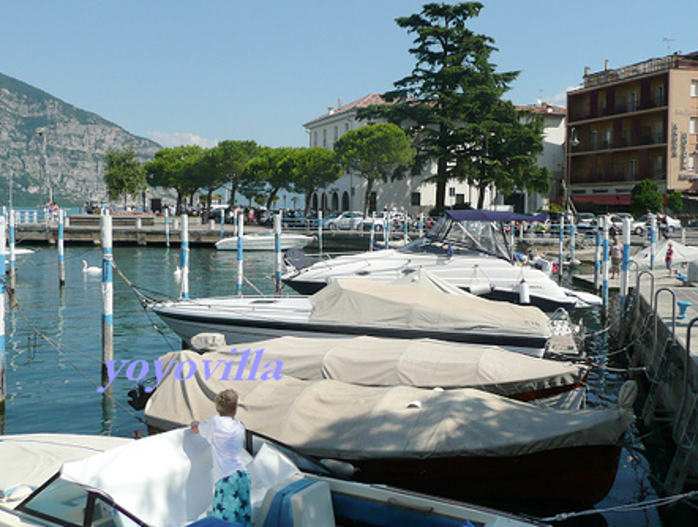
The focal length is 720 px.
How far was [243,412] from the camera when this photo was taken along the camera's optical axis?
8906mm

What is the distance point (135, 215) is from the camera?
6228 cm

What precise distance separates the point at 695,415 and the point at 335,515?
512 cm

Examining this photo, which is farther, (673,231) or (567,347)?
(673,231)

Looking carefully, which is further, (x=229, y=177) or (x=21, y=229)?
(x=229, y=177)

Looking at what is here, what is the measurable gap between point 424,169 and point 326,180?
32.0ft

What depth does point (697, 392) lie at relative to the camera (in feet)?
29.5

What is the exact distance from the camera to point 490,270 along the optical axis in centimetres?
1894

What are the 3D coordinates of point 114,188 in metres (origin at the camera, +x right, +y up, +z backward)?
(-25.53, 8.20, -78.52)

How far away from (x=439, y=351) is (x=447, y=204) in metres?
58.6

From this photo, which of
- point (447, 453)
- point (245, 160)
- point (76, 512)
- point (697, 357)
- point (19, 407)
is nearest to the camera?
point (76, 512)

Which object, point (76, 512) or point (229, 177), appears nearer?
point (76, 512)

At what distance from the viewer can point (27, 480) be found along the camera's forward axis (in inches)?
284

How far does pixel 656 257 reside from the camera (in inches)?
1070

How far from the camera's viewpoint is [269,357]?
35.7ft

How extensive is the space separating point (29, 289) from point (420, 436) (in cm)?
2495

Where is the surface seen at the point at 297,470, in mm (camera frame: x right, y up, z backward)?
(-494, -2004, -7042)

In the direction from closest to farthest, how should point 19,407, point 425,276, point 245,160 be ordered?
1. point 19,407
2. point 425,276
3. point 245,160

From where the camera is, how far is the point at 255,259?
145ft

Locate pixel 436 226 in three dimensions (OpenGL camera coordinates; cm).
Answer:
(267, 114, -2183)

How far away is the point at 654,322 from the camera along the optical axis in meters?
14.2

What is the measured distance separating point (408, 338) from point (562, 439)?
565 cm

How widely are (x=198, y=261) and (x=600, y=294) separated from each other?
82.3 feet
